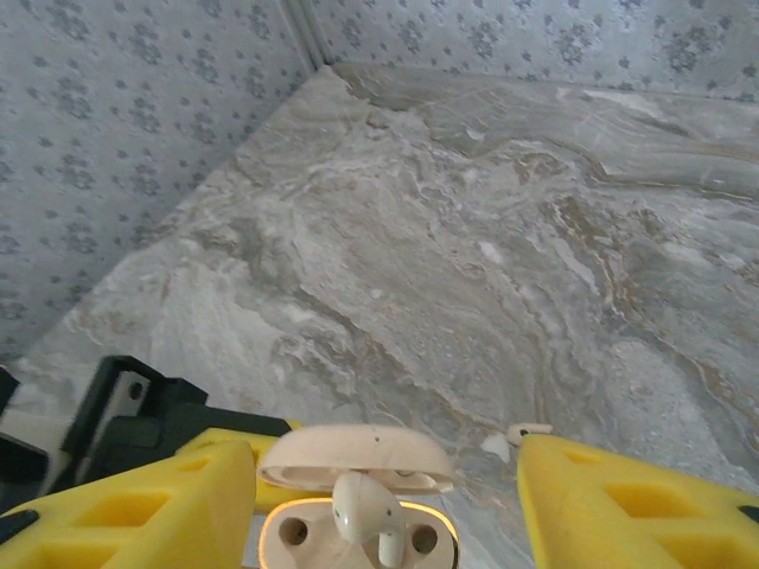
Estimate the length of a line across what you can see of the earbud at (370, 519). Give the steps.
Physical size ≈ 1.4 cm
Edge pixels: (354, 543), (389, 492)
Size in the image = √((389 − 354)² + (543 − 492)²) = 62 px
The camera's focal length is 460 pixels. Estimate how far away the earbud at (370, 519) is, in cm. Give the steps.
Depth = focal length × physical size / size in the image = 460 × 1.4 / 62 = 10.4 cm
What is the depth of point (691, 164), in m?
0.42
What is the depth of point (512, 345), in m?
0.37
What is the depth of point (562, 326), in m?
0.37
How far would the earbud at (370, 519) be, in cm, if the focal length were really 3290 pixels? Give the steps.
Depth = focal length × physical size / size in the image = 3290 × 1.4 / 62 = 74.3 cm
